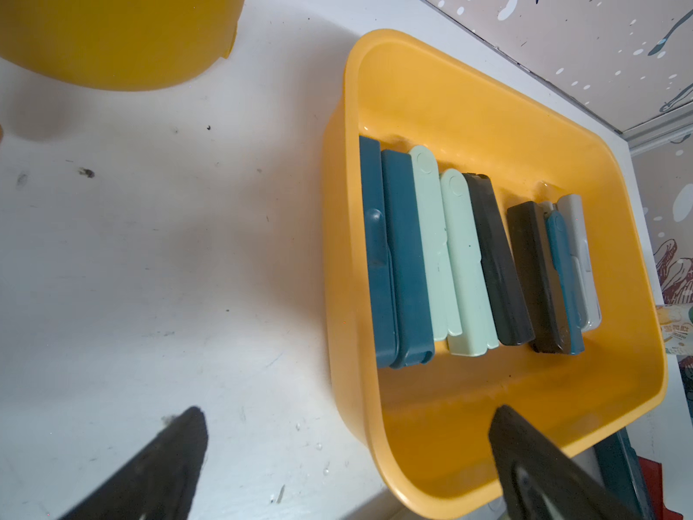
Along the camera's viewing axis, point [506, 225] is 0.311 m out.
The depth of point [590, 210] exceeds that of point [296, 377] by 0.151 m.
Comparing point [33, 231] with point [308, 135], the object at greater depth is point [308, 135].
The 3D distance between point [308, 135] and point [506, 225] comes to 0.228 m.
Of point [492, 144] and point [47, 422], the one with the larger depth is point [492, 144].
